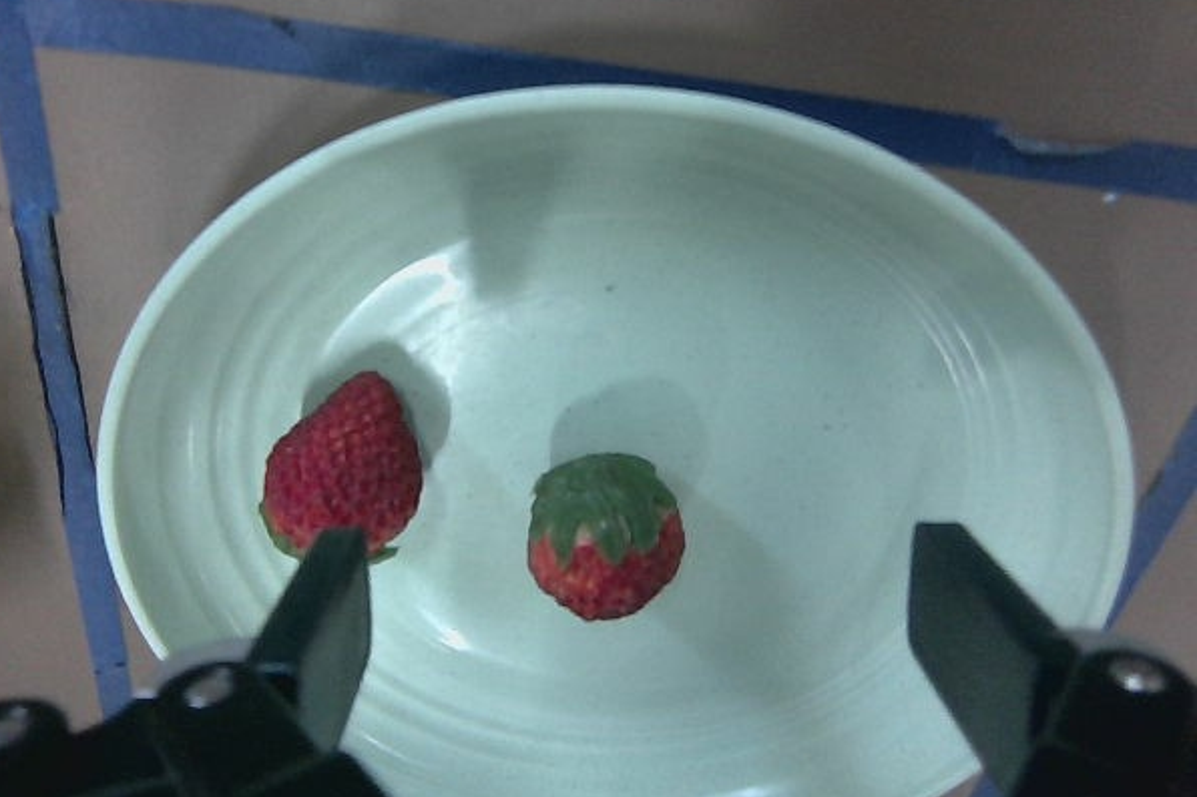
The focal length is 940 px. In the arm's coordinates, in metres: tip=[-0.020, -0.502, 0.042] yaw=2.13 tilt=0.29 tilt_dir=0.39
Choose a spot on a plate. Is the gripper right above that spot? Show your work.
Plate: pixel (703, 284)
Spot straight below the gripper: (638, 431)
Error right in the picture ≈ 0.012 m
Error up in the picture ≈ 0.034 m
Picture right, in the arm's axes = (cos(yaw), sin(yaw)) = (cos(2.13), sin(2.13)) = (-0.531, 0.848)
Picture up, in the arm's axes = (-sin(yaw), cos(yaw)) = (-0.848, -0.531)
Move = error right × picture right + error up × picture up = 0.012 × (-0.531, 0.848) + 0.034 × (-0.848, -0.531) = (-0.035, -0.008) m
New position = tip + move = (-0.020, -0.502) + (-0.035, -0.008) = (-0.055, -0.510) m
Length of the move = √((-0.035)² + (-0.008)²) = 0.036 m
Lined up (within 0.02 m)? 0.036 ≥ 0.02, so no
